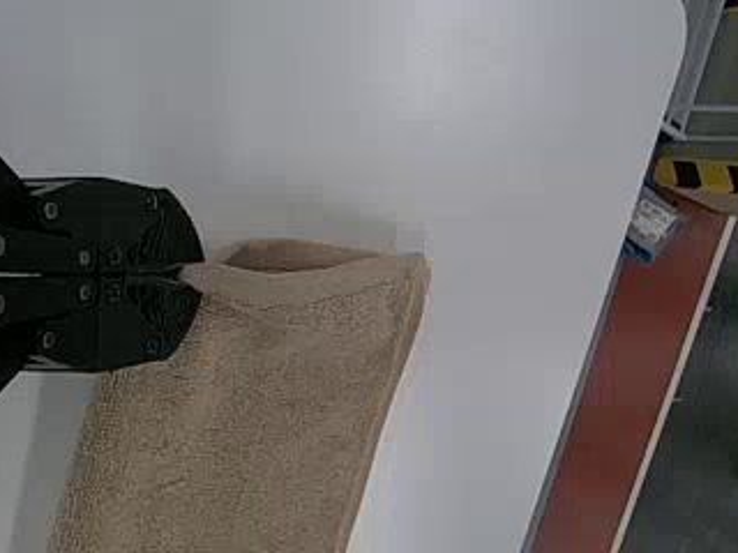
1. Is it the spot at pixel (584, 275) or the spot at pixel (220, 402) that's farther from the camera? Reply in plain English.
Between the spot at pixel (584, 275) and the spot at pixel (220, 402), the more distant from the lens is the spot at pixel (584, 275).
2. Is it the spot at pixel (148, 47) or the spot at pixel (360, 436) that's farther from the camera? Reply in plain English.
Between the spot at pixel (148, 47) and the spot at pixel (360, 436), the more distant from the lens is the spot at pixel (360, 436).
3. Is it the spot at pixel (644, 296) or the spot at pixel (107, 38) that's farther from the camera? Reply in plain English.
Between the spot at pixel (644, 296) and the spot at pixel (107, 38), the more distant from the lens is the spot at pixel (644, 296).
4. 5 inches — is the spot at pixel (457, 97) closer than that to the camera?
no
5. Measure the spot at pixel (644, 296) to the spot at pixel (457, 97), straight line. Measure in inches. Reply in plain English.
Between the spot at pixel (644, 296) and the spot at pixel (457, 97), the distance is 90 inches.
